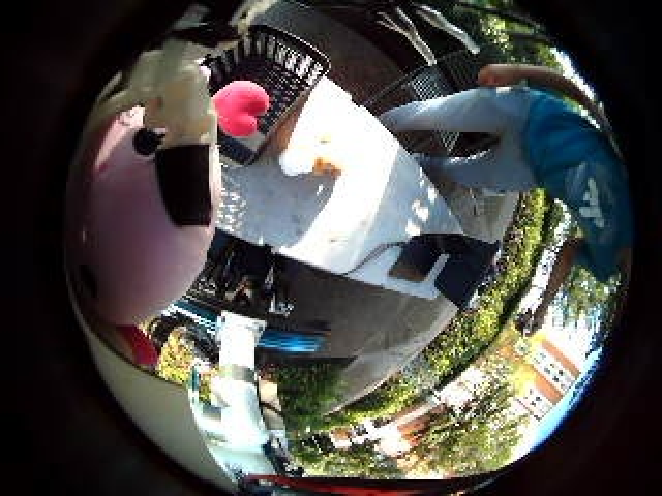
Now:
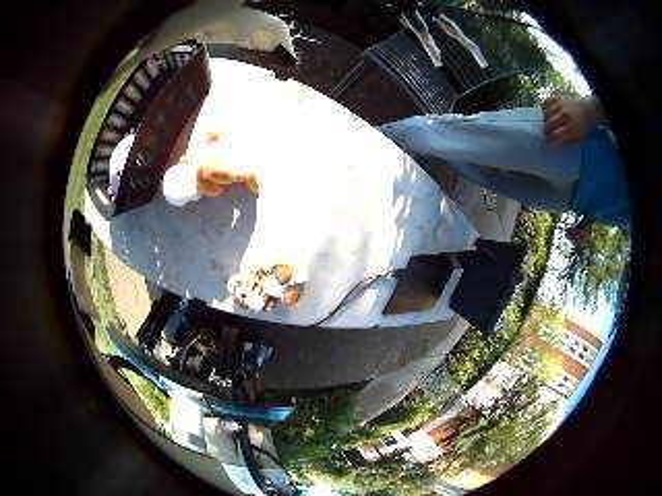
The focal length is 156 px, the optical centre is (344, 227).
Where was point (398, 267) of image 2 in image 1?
[404, 240]
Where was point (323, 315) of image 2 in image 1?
[352, 266]
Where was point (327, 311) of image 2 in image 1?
[356, 264]
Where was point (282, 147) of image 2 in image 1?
[354, 153]
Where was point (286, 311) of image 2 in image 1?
[329, 259]
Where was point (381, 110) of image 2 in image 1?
hidden
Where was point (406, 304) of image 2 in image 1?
[404, 272]
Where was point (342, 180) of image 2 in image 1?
[382, 179]
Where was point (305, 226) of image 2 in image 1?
[358, 203]
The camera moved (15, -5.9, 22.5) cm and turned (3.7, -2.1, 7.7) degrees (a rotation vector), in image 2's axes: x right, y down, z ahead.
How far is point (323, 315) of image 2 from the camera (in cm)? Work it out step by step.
Match in image 1: (352, 266)
Lens distortion: too large to triangulate
Estimated depth ~ 43.2 cm
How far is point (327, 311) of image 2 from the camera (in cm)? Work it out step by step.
Match in image 1: (356, 264)
Lens distortion: small
Corrected for the turn = (356, 264) rotated by (-3.7, 2.1, -7.7) degrees = (368, 273)
Shift in x = 368 - 327 = 41 px
Pixels from centre = 368 - 344 = 24 px
Depth = (focal length * move right - pixels from centre * move ahead) / shift = (156 * 15 - 24 * 22.5) / 41 = (2340 - 540) / 41 = 1800 / 41 = 43.9 cm
